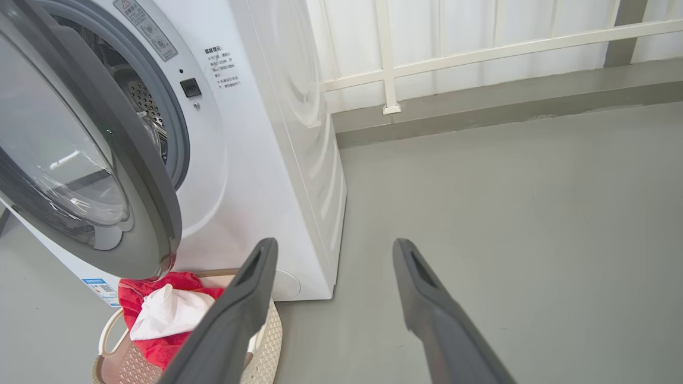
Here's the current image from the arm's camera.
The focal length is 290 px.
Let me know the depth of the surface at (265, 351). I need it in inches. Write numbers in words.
eighteen inches
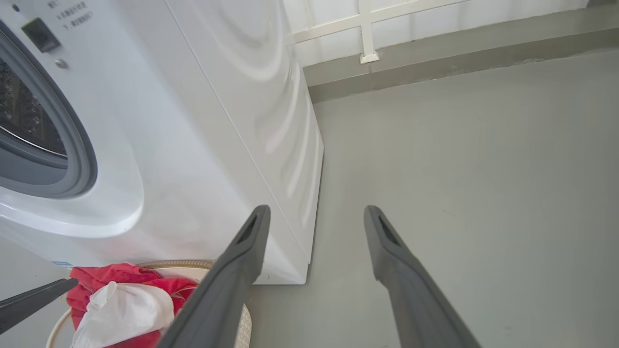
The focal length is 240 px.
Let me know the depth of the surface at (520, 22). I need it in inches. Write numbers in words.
thirty-six inches
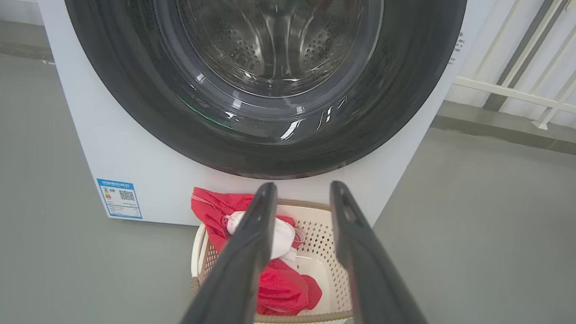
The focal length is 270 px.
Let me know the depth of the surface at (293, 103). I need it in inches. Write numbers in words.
nineteen inches
